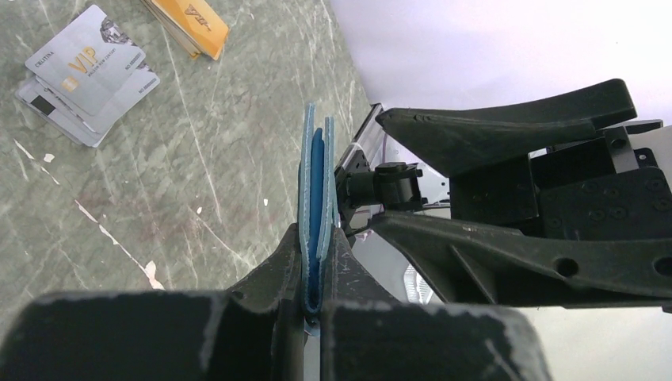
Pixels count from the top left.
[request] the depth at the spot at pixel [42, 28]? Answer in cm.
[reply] 27.2
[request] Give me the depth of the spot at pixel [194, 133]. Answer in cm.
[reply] 38.4
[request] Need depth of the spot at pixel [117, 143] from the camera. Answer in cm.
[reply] 31.2
